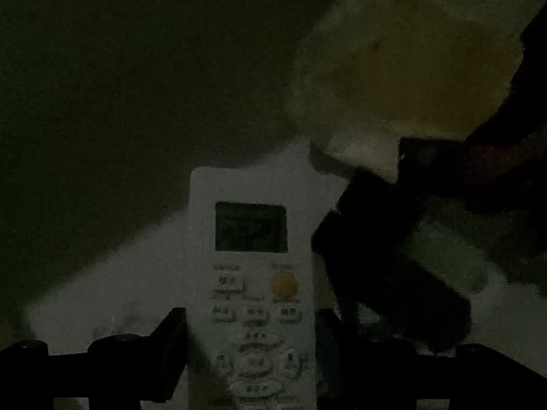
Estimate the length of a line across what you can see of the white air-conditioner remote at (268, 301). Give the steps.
Real size ≈ 4.0 cm
Opposite edges: (187, 303), (313, 301)
Size in the image = √((313 − 187)² + (303 − 301)²) = 126 px
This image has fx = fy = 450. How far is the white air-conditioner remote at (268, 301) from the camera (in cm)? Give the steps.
Distance = focal length × real size ÷ size in the image = 450 × 4.0 ÷ 126 = 14.3 cm
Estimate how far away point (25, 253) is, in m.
0.211
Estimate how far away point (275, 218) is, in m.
0.146
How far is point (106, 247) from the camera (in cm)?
21.2
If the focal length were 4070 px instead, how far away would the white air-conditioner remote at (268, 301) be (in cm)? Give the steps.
Distance = focal length × real size ÷ size in the image = 4070 × 4.0 ÷ 126 = 129.2 cm
